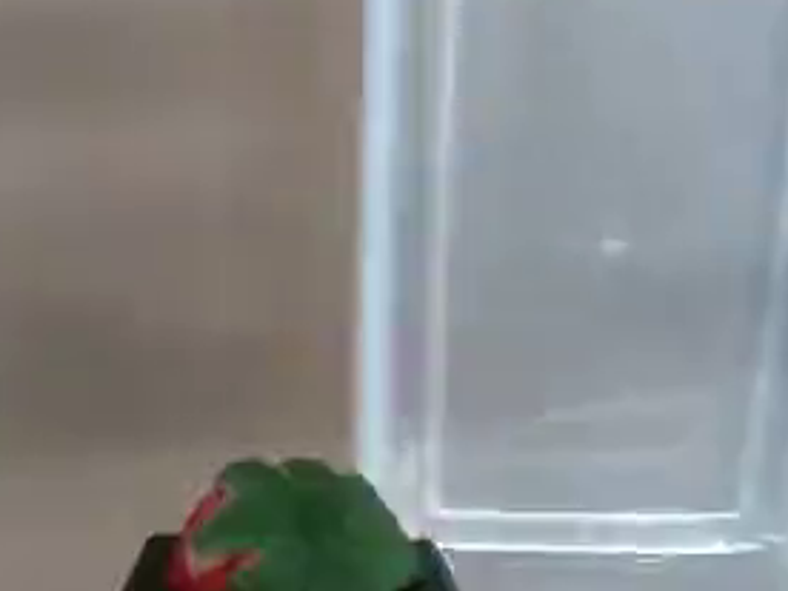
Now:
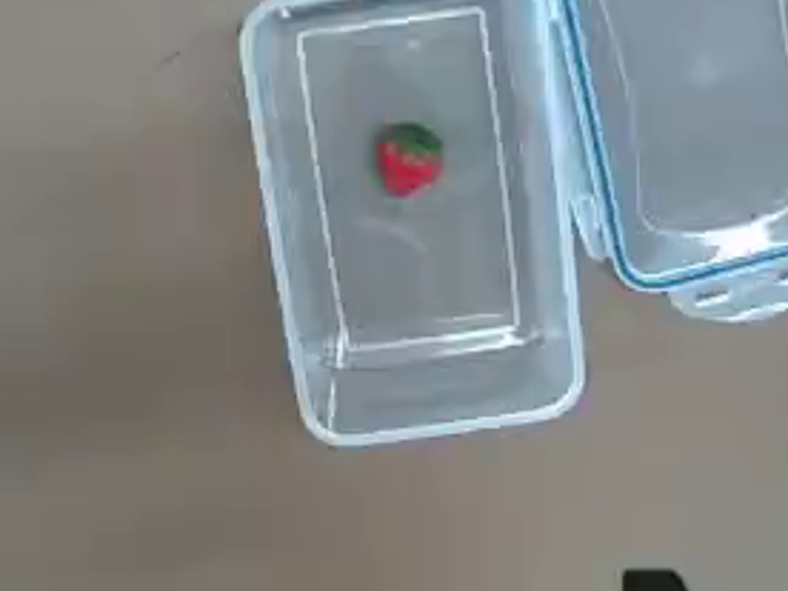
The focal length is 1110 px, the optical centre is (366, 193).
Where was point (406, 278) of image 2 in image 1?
[567, 400]
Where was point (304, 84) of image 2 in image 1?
[451, 14]
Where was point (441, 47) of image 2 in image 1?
out of view
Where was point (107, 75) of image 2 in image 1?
out of view
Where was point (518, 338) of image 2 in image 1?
[746, 538]
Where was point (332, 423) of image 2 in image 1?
out of view
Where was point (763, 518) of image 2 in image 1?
out of view
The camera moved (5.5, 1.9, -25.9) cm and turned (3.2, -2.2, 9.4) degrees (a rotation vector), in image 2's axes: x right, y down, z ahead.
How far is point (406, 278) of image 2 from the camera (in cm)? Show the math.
In image 1: (567, 400)
Lens distortion: small
Corrected for the turn = (567, 400) rotated by (-3.2, 2.2, -9.4) degrees = (651, 427)
Shift in x = 651 - 406 = 245 px
Pixels from centre = 651 - 366 = 285 px
Depth = (focal length · move right - pixels from centre · move ahead) / shift = (1110 · 5.5 - 285 · (-25.9)) / 245 = (6105 - (-7381.5)) / 245 = 13486.5 / 245 = 55.0 cm
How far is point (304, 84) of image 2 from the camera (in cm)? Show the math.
In image 1: (451, 14)
Lens distortion: small
Corrected for the turn = (451, 14) rotated by (-3.2, 2.2, -9.4) degrees = (468, 62)
Shift in x = 468 - 304 = 164 px
Pixels from centre = 468 - 366 = 102 px
Depth = (focal length · move right - pixels from centre · move ahead) / shift = (1110 · 5.5 - 102 · (-25.9)) / 164 = (6105 - (-2641.8)) / 164 = 8746.8 / 164 = 53.3 cm
